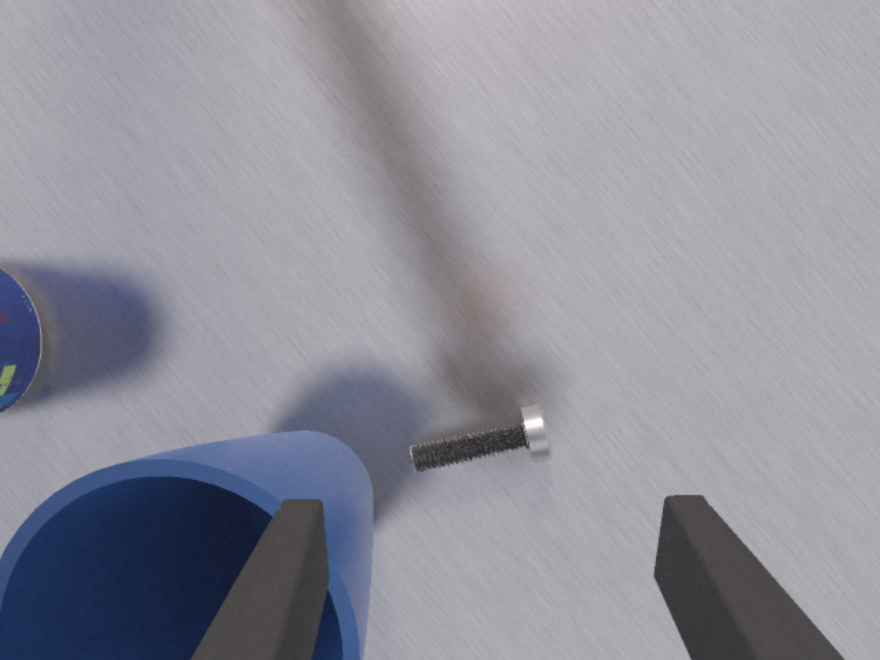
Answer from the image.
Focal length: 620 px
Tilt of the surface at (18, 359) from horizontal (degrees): 90
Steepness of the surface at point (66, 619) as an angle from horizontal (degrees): 83
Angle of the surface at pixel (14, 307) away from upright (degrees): 0
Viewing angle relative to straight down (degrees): 5
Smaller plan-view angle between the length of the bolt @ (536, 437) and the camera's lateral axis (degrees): 13
